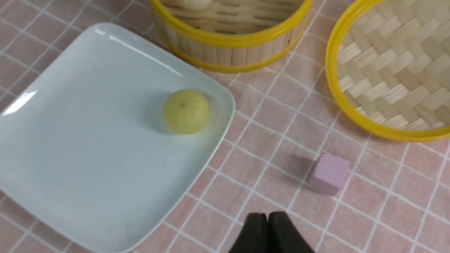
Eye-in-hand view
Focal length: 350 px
The real width of the pink-purple cube near (329, 173) is roughly thirty-nine millimetres.
The direct distance between the pink-purple cube near (329, 173) and the basket near (230, 38) works out to two hundred one millimetres.
